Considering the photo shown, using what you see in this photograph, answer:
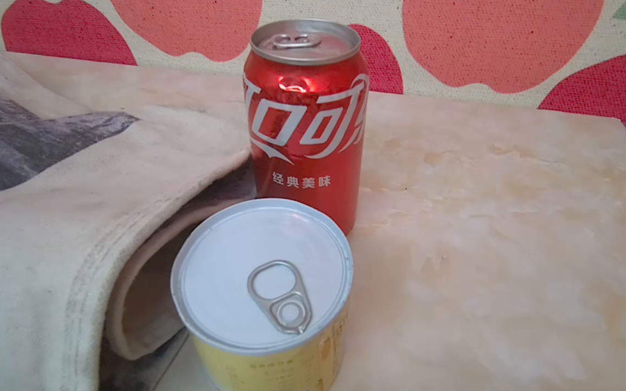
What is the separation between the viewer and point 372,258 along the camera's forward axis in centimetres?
23.7

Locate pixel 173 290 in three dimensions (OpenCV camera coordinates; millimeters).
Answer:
(-54, 35, 141)

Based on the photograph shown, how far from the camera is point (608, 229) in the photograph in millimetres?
263

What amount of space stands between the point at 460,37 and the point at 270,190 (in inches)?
12.60

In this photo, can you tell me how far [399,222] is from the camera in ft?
0.864

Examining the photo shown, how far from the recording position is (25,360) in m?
0.136

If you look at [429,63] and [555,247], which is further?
[429,63]

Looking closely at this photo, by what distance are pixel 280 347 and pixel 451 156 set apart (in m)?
0.259

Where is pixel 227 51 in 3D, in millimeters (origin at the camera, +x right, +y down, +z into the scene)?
(-105, -164, 474)

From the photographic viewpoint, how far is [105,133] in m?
0.229

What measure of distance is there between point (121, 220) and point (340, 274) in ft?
0.302

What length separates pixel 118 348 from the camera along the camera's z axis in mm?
151

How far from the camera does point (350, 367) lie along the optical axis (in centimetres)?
18.2

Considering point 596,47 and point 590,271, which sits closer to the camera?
point 590,271

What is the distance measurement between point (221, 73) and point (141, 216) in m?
0.374

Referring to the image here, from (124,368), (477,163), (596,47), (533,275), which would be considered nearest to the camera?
(124,368)

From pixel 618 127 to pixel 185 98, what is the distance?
17.99 inches

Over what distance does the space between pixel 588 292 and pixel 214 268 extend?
227 mm

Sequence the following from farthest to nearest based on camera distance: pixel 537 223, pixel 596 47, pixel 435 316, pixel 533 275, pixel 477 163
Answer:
1. pixel 596 47
2. pixel 477 163
3. pixel 537 223
4. pixel 533 275
5. pixel 435 316

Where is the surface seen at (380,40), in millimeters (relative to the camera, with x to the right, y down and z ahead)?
(78, -163, 432)

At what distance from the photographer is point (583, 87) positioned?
41.4cm

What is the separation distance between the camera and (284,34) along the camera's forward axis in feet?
0.655

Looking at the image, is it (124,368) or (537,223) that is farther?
(537,223)
